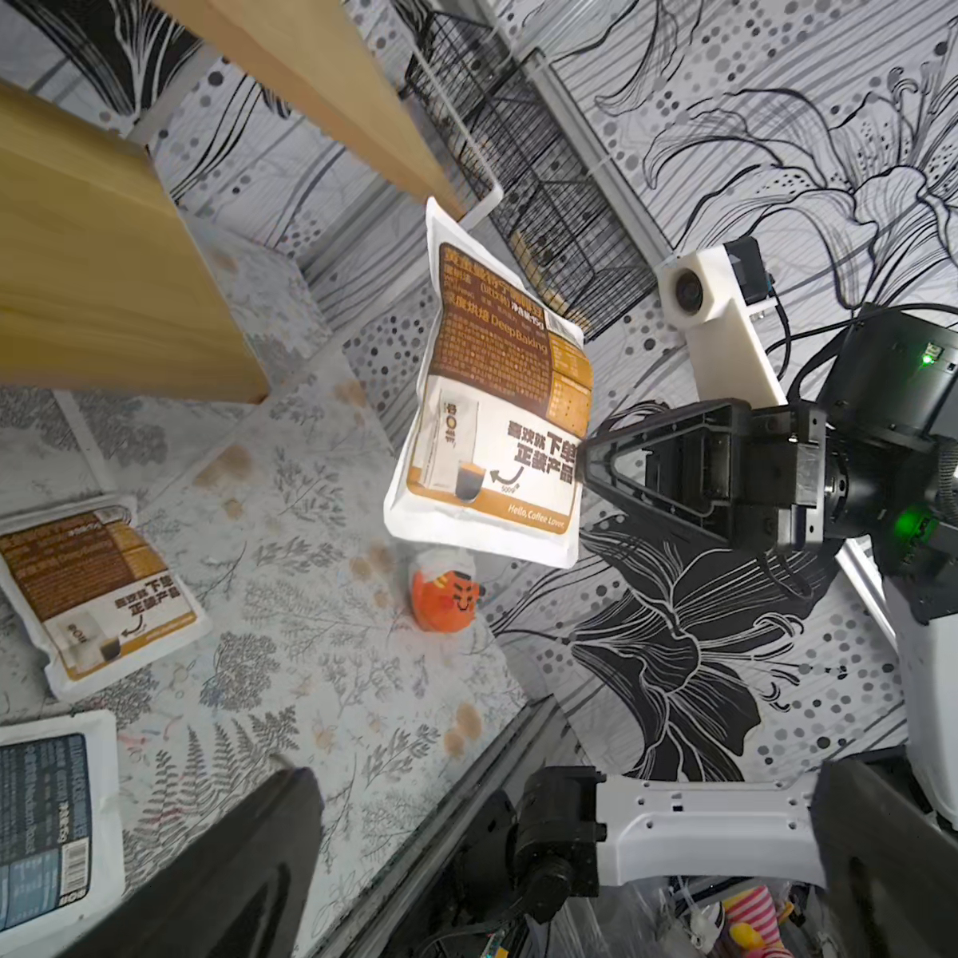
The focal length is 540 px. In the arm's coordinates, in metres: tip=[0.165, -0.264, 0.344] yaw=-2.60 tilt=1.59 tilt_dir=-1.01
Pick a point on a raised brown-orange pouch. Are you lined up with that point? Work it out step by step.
Raised brown-orange pouch: at (497, 399)
Where the gripper would land, going straight down: left of the image
Offset right in the image ~ -0.034 m, after correcting for the viewing angle (in raw pixels, the point is right of the landing spot)
Offset up in the image ~ 0.129 m
Image right, in the arm's axes = (cos(yaw), sin(yaw)) = (cos(-2.60), sin(-2.60)) = (-0.857, -0.516)
Image up, in the arm's axes = (-sin(yaw), cos(yaw)) = (0.516, -0.857)
Move = offset right * image right + offset up * image up = -0.034 * (-0.857, -0.516) + 0.129 * (0.516, -0.857) = (0.096, -0.093) m
New position = tip + move = (0.165, -0.264) + (0.096, -0.093) = (0.261, -0.357) m
Length of the move = sqrt(0.096**2 + (-0.093)**2) = 0.134 m
Lined up (within 0.02 m)? 0.134 >= 0.02, so no
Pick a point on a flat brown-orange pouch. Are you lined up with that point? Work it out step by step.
Flat brown-orange pouch: at (89, 590)
Where the gripper would land, going straight down: left of the image
Offset right in the image ~ -0.081 m, after correcting for the viewing angle (in raw pixels, the point is right of the landing spot)
Offset up in the image ~ 0.216 m
Image right, in the arm's axes = (cos(yaw), sin(yaw)) = (cos(-2.60), sin(-2.60)) = (-0.857, -0.516)
Image up, in the arm's axes = (-sin(yaw), cos(yaw)) = (0.516, -0.857)
Move = offset right * image right + offset up * image up = -0.081 * (-0.857, -0.516) + 0.216 * (0.516, -0.857) = (0.181, -0.143) m
New position = tip + move = (0.165, -0.264) + (0.181, -0.143) = (0.346, -0.407) m
Length of the move = sqrt(0.181**2 + (-0.143)**2) = 0.231 m
Lined up (within 0.02 m)? 0.231 >= 0.02, so no
